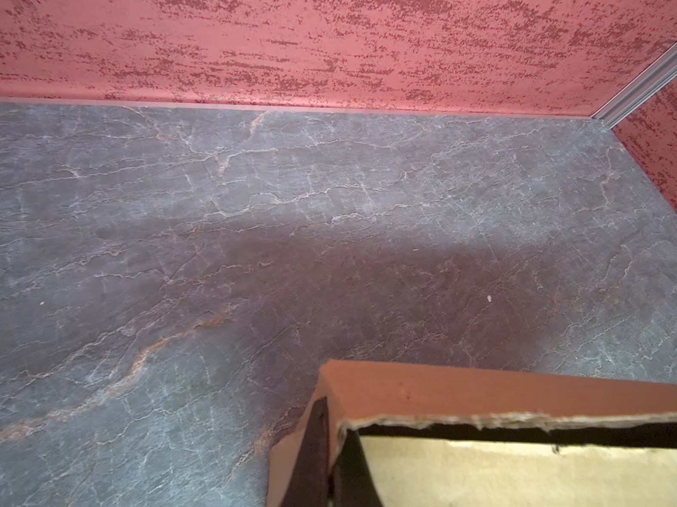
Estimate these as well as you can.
[request] Can you tell how far the spot at <526, 329> is from the camera, in mm? Roughly is fine. Number only.
[reply] 330
[request] Distance of the spot at <484, 233> from the lens, in mm? Roughly is fine. Number only.
[reply] 377
[request] Depth check: which is nearer the camera, the spot at <618, 258> or the spot at <5, 192>?
[reply] spot at <5, 192>
[request] What's the range from the camera to the spot at <92, 229>, in mm? Roughly is fine. Number only.
[reply] 256
[request] Which object has the greater depth, the spot at <642, 200> or the spot at <9, 280>?
[reply] spot at <642, 200>
[request] how far away is the spot at <92, 229> from the spot at <484, 233>
[mm] Roughly is fine. Number only.
[reply] 433
[request] distance from the spot at <5, 192> to the spot at <526, 329>, in mm? Roughly is fine. Number only.
[reply] 539
